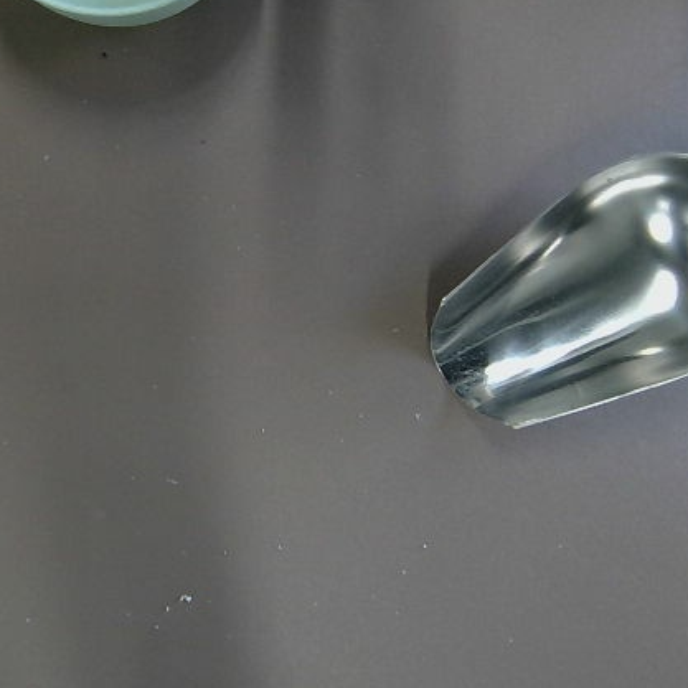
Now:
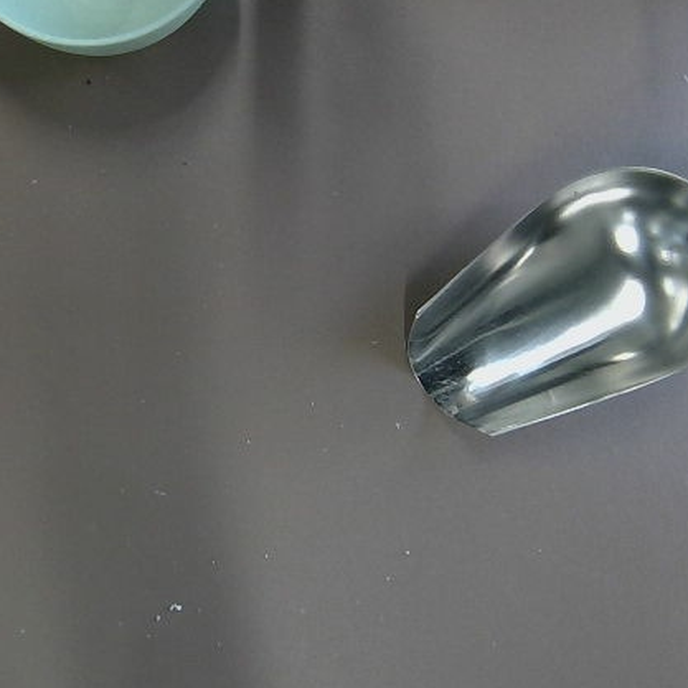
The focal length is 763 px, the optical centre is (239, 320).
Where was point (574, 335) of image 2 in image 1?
[602, 327]
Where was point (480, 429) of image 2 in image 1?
[504, 422]
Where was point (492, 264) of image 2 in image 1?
[520, 253]
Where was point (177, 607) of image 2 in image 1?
[187, 598]
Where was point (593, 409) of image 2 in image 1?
[619, 404]
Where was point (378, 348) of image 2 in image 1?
[399, 337]
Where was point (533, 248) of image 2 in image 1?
[563, 236]
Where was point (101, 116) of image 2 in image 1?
[116, 90]
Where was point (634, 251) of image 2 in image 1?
[667, 241]
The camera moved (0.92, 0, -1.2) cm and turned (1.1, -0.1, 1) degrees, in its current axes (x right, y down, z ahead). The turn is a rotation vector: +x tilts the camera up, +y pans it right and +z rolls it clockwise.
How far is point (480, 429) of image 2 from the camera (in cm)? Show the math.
Same point in image 1: (504, 422)
Lens distortion: small
Without the rotation = (504, 422) rotated by (-1.1, 0.1, -1) degrees = (508, 432)
Shift in x = 508 - 480 = 28 px
Pixels from centre = 508 - 239 = 269 px
Depth = (focal length * move right - pixels from centre * move ahead) / shift = (763 * 0.92 - 269 * (-1.2)) / 28 = (701.96 - (-322.8)) / 28 = 1024.76 / 28 = 36.6 cm
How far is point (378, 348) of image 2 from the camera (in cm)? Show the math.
Same point in image 1: (399, 337)
Lens distortion: small
Without the rotation = (399, 337) rotated by (-1.1, 0.1, -1) degrees = (401, 349)
Shift in x = 401 - 378 = 23 px
Pixels from centre = 401 - 239 = 162 px
Depth = (focal length * move right - pixels from centre * move ahead) / shift = (763 * 0.92 - 162 * (-1.2)) / 23 = (701.96 - (-194.4)) / 23 = 896.36 / 23 = 39.0 cm
